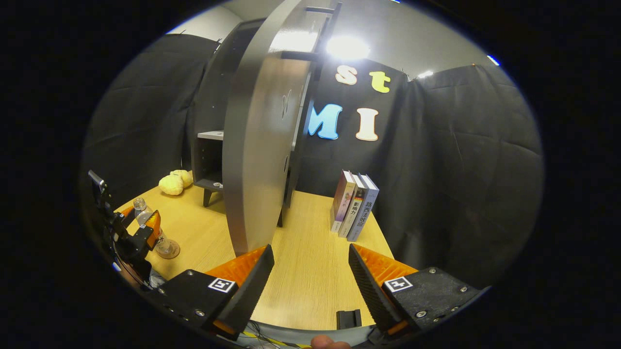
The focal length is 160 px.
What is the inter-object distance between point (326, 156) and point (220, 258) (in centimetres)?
80.9

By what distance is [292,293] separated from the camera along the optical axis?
0.28 m

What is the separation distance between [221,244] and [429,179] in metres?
1.01

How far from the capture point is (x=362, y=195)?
1.505ft

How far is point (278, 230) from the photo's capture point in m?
0.51

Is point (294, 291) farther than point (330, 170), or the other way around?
point (330, 170)

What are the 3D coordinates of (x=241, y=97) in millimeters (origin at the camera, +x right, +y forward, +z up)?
(-40, 70, 52)

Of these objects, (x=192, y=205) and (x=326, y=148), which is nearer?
(x=192, y=205)

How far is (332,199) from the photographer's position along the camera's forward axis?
80.2 cm

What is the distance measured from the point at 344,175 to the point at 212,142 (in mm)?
489

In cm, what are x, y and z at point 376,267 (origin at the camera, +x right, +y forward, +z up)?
(4.8, 9.0, -7.5)

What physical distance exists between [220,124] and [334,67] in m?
1.01

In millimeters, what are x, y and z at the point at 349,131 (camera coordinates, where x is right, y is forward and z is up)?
(244, 933, 343)

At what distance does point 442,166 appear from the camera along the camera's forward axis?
2.014 ft

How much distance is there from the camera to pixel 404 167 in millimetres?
858

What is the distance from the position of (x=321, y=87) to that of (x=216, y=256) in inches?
45.56

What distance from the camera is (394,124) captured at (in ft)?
3.15

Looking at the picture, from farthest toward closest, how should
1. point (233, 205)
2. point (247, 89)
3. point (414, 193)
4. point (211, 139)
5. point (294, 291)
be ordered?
point (414, 193) → point (211, 139) → point (294, 291) → point (233, 205) → point (247, 89)

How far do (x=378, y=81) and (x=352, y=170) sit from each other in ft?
2.91

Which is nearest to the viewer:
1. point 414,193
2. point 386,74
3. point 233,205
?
point 233,205

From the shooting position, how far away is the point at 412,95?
84.0cm

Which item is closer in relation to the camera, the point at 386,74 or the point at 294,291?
the point at 294,291

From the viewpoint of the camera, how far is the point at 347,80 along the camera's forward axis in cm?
91.5
